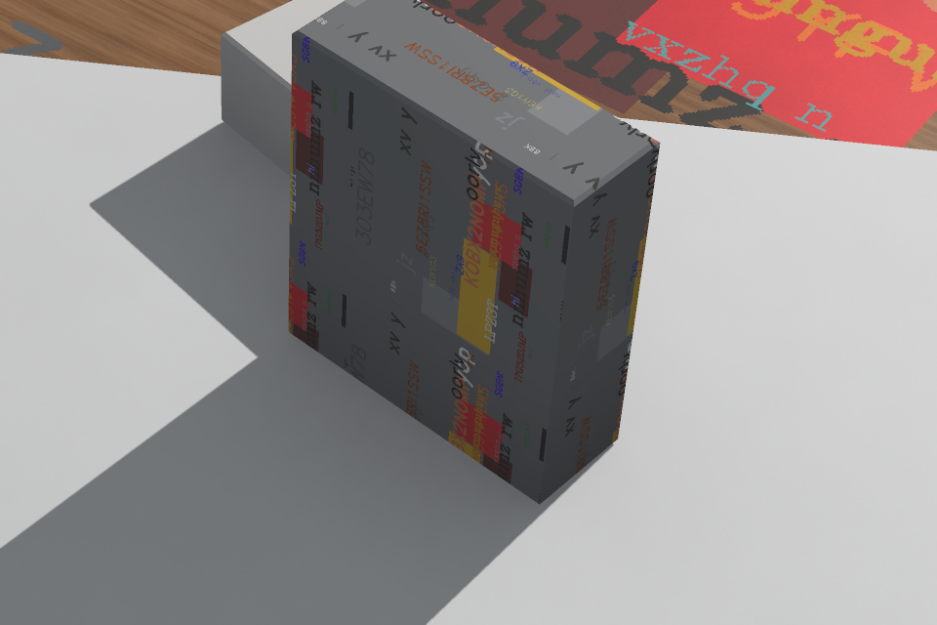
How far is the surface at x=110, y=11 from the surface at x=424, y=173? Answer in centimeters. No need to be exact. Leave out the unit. 17
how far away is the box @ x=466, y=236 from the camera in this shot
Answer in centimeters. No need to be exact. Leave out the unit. 50
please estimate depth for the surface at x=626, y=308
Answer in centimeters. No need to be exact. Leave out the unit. 52
